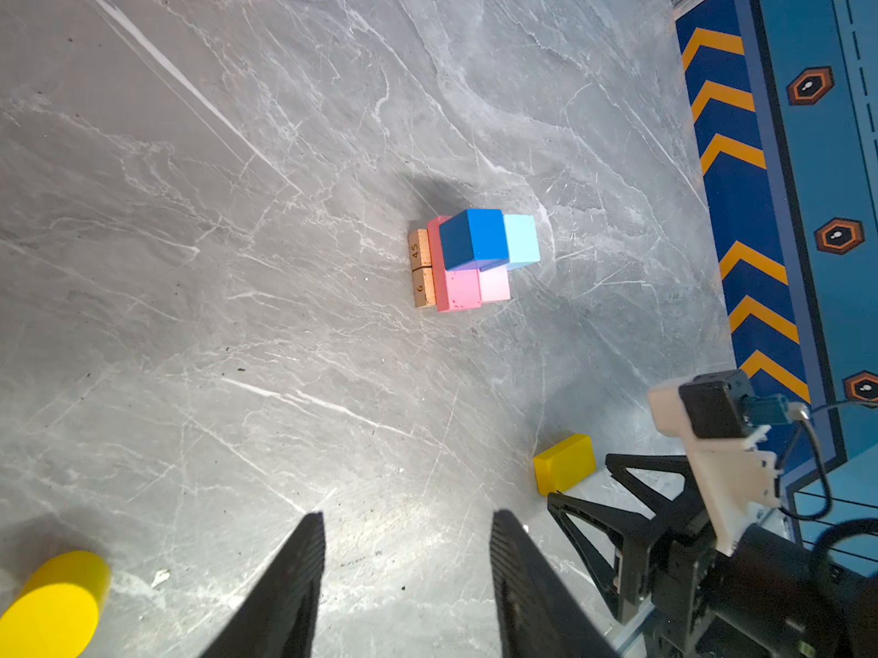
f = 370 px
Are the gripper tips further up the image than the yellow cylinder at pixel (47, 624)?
Yes.
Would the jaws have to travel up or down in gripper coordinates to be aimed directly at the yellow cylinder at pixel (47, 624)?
Move the gripper down.
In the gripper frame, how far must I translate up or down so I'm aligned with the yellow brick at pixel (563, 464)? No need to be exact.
The gripper's vertical error to the yellow brick at pixel (563, 464), expressed in its own frame, is 0.15 metres down.
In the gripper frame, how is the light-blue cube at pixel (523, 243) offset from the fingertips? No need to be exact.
The gripper should go 0.08 metres right, 0.02 metres up and 0.18 metres forward.
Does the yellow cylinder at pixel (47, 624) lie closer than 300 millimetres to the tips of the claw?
yes
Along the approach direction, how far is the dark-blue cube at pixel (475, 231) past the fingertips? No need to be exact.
0.16 metres in the pointing direction.
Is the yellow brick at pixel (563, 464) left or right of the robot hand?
The yellow brick at pixel (563, 464)? right.
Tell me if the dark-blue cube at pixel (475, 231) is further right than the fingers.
yes
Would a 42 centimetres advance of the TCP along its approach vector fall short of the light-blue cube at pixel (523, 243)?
no
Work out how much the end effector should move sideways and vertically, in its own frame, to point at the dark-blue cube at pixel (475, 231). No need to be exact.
The alignment correction needed for the dark-blue cube at pixel (475, 231) in gripper coordinates is 0.04 metres right and 0.03 metres up.
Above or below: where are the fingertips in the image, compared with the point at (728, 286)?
In the image, the fingertips are below the point at (728, 286).
